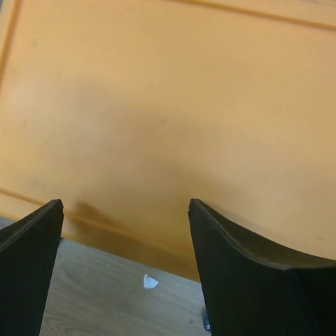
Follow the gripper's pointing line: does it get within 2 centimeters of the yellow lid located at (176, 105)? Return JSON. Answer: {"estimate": false}
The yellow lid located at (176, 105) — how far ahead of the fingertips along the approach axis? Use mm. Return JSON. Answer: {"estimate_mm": 46}
